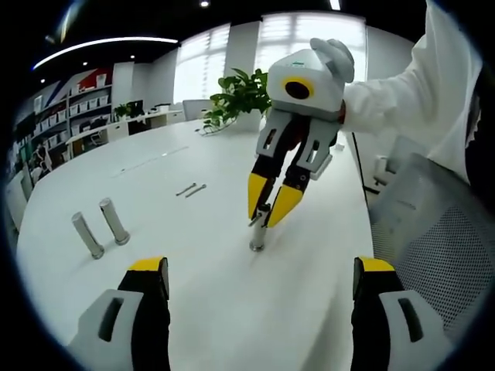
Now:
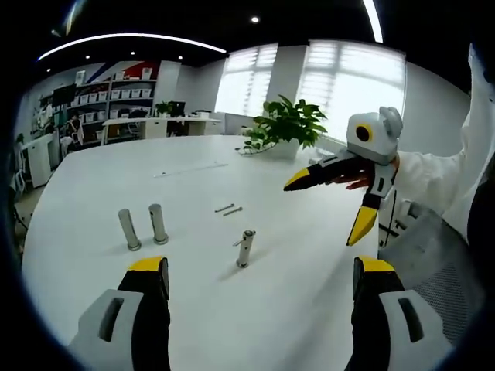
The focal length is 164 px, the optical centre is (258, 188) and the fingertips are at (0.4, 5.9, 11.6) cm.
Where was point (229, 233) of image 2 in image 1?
[193, 213]
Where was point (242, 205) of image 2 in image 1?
[205, 183]
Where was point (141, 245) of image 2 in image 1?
[104, 250]
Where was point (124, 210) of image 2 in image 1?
[76, 214]
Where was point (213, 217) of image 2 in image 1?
[174, 201]
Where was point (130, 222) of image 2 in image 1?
[86, 227]
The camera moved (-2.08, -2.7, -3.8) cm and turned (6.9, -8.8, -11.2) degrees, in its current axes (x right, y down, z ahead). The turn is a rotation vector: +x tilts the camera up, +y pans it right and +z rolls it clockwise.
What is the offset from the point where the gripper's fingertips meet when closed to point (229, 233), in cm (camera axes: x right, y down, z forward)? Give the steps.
Match in image 1: (193, 213)
Lens distortion: too large to triangulate
Depth ~ 28.2 cm
Right of the camera ~ -5.1 cm
Down from the camera ~ 8.0 cm
From the fingertips = (right, down, depth) - fingertips = (-5.1, 8.0, 28.2) - (0.4, 5.9, 11.6) = (-5.5, 2.1, 16.6) cm
Between the fingers? no
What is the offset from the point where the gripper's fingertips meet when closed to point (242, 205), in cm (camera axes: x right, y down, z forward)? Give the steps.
Match in image 1: (205, 183)
Lens distortion: too large to triangulate
Depth ~ 37.6 cm
Right of the camera = (x - centre x) * depth / focal length = (242 - 258) * 37.6 / 164 = -3.7 cm
Down from the camera = (y - centre y) * depth / focal length = (205 - 188) * 37.6 / 164 = 3.9 cm
From the fingertips = (right, down, depth) - fingertips = (-3.7, 3.9, 37.6) - (0.4, 5.9, 11.6) = (-4.1, -2.0, 26.0) cm
Between the fingers? no
